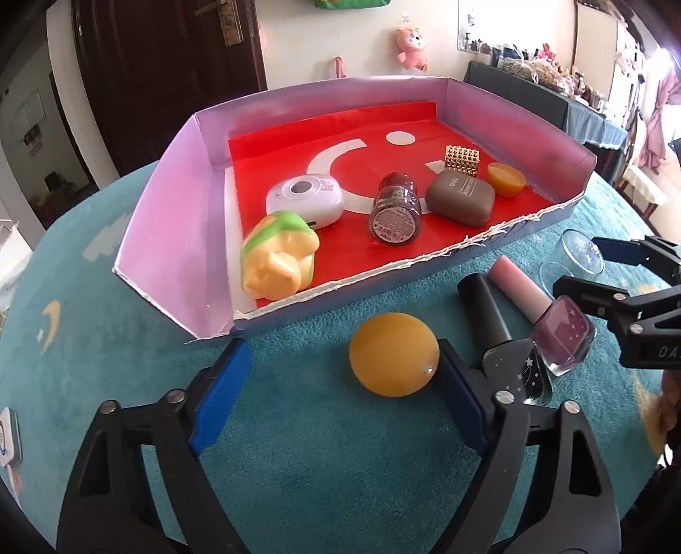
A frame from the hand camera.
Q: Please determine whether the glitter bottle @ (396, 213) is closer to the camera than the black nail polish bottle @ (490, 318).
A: No.
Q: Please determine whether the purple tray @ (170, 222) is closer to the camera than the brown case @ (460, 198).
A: Yes.
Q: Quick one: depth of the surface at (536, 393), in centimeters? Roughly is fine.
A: 8
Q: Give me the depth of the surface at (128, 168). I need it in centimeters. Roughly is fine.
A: 85
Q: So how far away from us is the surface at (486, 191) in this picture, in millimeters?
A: 161
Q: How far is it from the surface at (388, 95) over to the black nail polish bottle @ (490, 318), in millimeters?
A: 266
